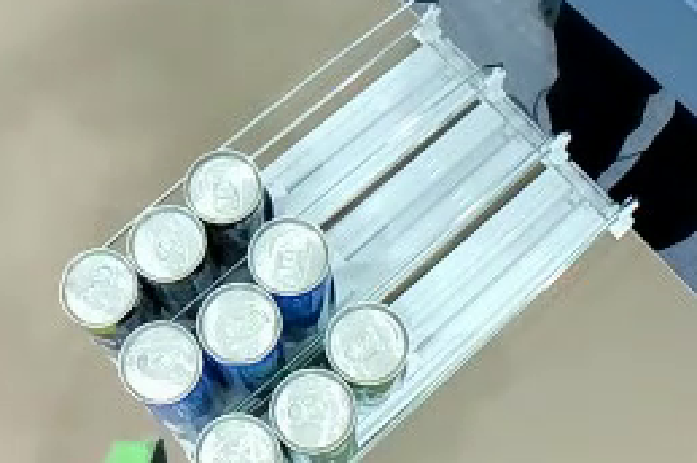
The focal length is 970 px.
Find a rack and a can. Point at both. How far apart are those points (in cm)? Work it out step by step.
Rack: at (450, 205), depth ≈ 75.9 cm
Can: at (367, 332), depth ≈ 58.4 cm
Gap in the image plane ≈ 9.6 cm
Depth gap = 75.9 - 58.4 = 17.5 cm
Straight-line distance = √(gap in the image plane² + depth gap²) = √(9.6² + 17.5²) = 20.0 cm
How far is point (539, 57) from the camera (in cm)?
184.4
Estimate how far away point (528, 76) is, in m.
1.83
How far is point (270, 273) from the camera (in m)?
0.59
